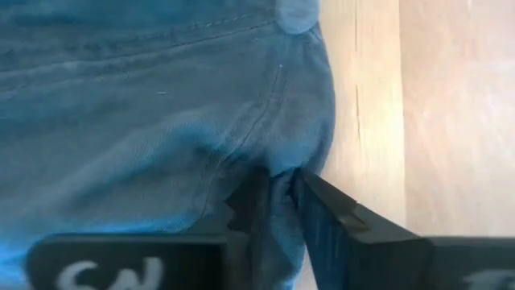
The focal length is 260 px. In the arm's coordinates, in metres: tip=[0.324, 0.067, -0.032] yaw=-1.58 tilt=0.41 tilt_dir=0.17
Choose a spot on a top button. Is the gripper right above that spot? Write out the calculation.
Top button: pixel (297, 12)
Going straight down, the gripper lands at: (281, 188)
Offset right in the picture: about 0.006 m
Offset up in the picture: about 0.067 m
Picture right, in the arm's axes = (cos(yaw), sin(yaw)) = (cos(-1.58), sin(-1.58)) = (-0.009, -1.000)
Picture up, in the arm's axes = (-sin(yaw), cos(yaw)) = (1.000, -0.009)
Move = offset right * picture right + offset up * picture up = 0.006 * (-0.009, -1.000) + 0.067 * (1.000, -0.009) = (0.067, -0.007) m
Goal = tip + move = (0.324, 0.067) + (0.067, -0.007) = (0.391, 0.060) m
Distance to move = sqrt(0.067^2 + (-0.007)^2) = 0.067 m
Lined up (within 0.02 m)? 0.067 >= 0.02, so no
